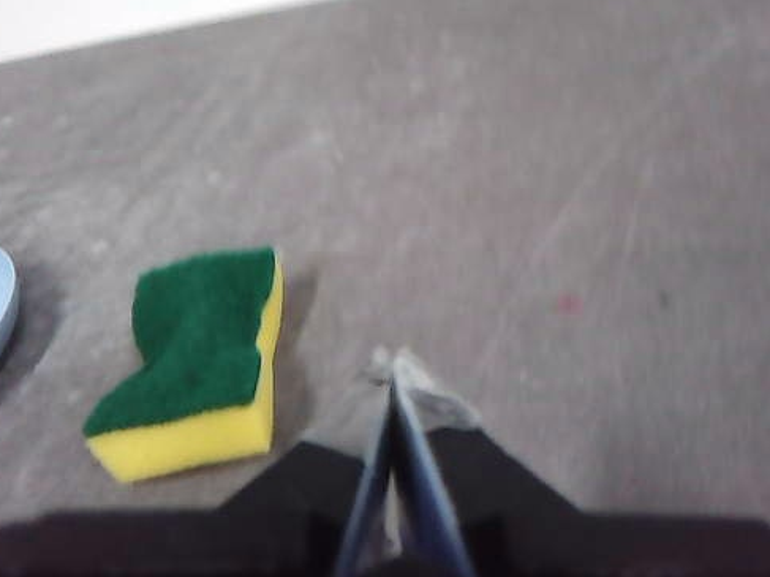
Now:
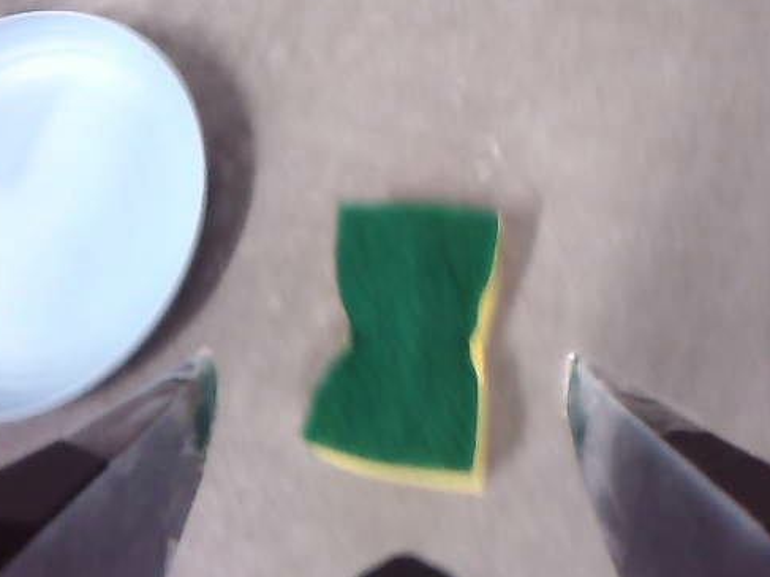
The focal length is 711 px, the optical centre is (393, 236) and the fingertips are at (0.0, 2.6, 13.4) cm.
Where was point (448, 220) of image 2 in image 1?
[232, 259]
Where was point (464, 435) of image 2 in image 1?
[244, 375]
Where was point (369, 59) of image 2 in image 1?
[176, 233]
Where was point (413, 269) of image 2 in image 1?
[201, 291]
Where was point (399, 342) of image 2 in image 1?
[185, 335]
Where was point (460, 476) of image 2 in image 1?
[238, 407]
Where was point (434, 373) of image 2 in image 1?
[216, 346]
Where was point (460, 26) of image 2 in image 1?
[251, 201]
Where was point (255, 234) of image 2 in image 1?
[60, 354]
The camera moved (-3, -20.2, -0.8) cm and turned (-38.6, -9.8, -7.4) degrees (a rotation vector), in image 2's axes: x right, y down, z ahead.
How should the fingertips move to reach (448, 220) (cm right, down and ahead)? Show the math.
In image 1: (232, 259)
Lens distortion: small
With the camera's turn undone = (232, 259) rotated by (38.6, 9.8, 7.4) degrees = (372, -307)
Parallax in y = -307 - 220 = -527 px
Pixels from centre = -307 - 236 = -543 px
Depth = (focal length * move down - pixels from centre * move ahead) / parallax = (711 * (-20.2) - (-543) * (-0.8)) / (-527) = (-14362.2 - 434.4) / (-527) = -14796.6 / (-527) = 28.1 cm
Right of the camera = (x - centre x) * depth / focal length = (448 - 393) * 28.1 / 711 = 2.2 cm
Down from the camera = (y - centre y) * depth / focal length = (220 - 236) * 28.1 / 711 = -0.6 cm
From the fingertips = (right, down, depth) - fingertips = (2.2, -0.6, 28.1) - (0.0, 2.6, 13.4) = (2.2, -3.2, 14.7) cm
Is that point where the fingertips would close? no
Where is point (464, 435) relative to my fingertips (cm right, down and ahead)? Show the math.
In image 1: (244, 375)
Lens distortion: small
With the camera's turn undone = (244, 375) rotated by (38.6, 9.8, 7.4) degrees = (379, -147)
Parallax in y = -147 - 435 = -582 px
Pixels from centre = -147 - 236 = -383 px
Depth = (focal length * move down - pixels from centre * move ahead) / parallax = (711 * (-20.2) - (-383) * (-0.8)) / (-582) = (-14362.2 - 306.4) / (-582) = -14668.6 / (-582) = 25.2 cm
Right of the camera = (x - centre x) * depth / focal length = (464 - 393) * 25.2 / 711 = 2.5 cm
Down from the camera = (y - centre y) * depth / focal length = (435 - 236) * 25.2 / 711 = 7.1 cm
From the fingertips = (right, down, depth) - fingertips = (2.5, 7.1, 25.2) - (0.0, 2.6, 13.4) = (2.5, 4.5, 11.8) cm
Is that point where the fingertips would close? no
